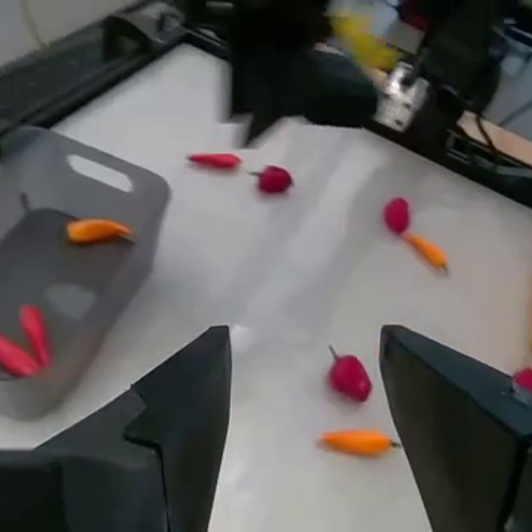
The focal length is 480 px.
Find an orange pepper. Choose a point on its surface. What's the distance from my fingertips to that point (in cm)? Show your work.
Where the fingertips would meet: at (304, 354), depth ≈ 11.0 cm
Orange pepper: at (98, 229), depth ≈ 41.9 cm
Forward = object depth - fingertip depth = 41.9 - 11.0 = 30.9 cm
Right of the fingertips ≈ -15.1 cm
Down from the fingertips ≈ -5.5 cm
Total distance = √(forward² + right² + down²) = √(30.9² + (-15.1)² + (-5.5)²) = 34.8 cm
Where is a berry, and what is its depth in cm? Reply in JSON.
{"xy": [352, 376], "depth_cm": 37.6}
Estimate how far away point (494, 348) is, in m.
0.46
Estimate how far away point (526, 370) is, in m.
0.42
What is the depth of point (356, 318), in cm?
44.1
